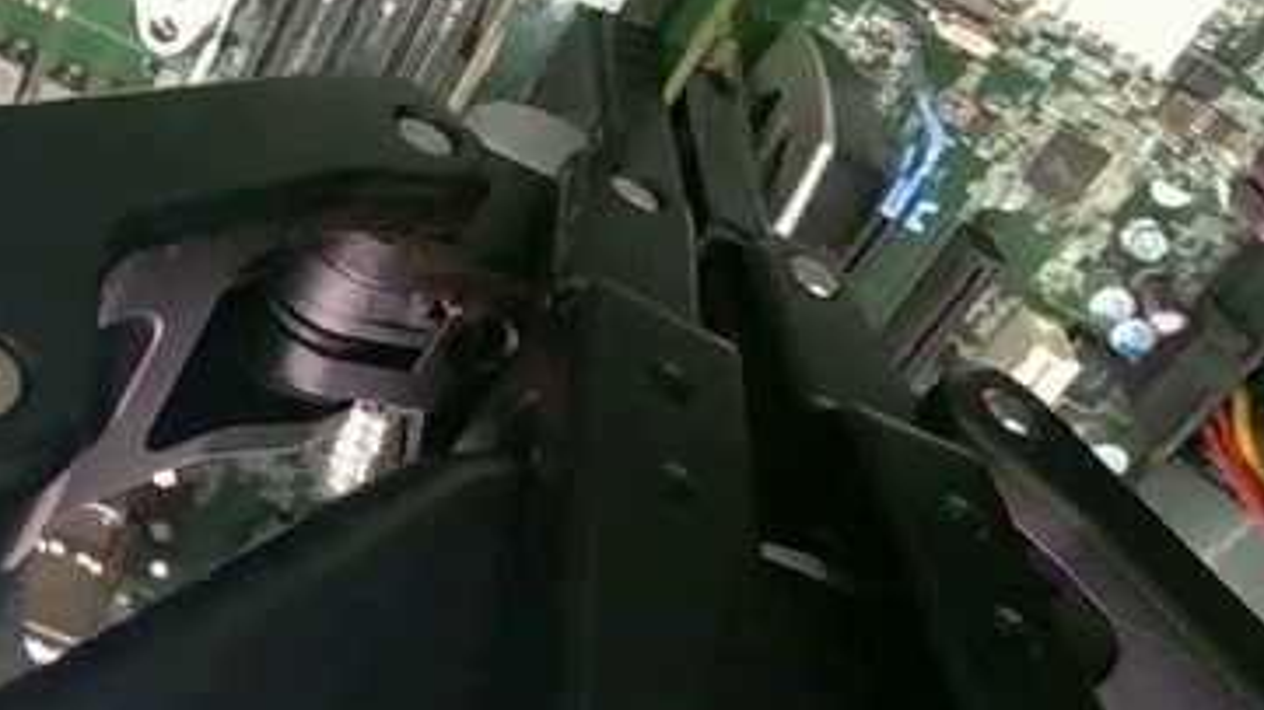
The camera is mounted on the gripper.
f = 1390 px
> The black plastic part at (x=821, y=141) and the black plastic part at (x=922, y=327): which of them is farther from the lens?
black plastic part at (x=922, y=327)
